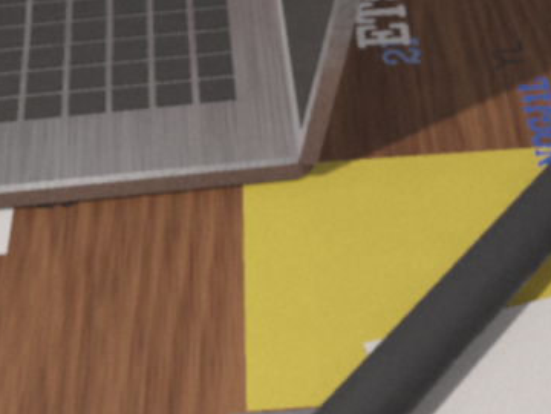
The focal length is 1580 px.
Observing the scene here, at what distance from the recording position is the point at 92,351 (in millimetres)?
594

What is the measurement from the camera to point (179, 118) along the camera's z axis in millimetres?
682

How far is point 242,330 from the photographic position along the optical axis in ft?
1.96

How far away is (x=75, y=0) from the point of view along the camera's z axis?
2.486 ft

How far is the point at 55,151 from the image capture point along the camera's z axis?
67.0 cm

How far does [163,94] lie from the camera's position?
0.69 metres

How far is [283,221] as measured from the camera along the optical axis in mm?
644
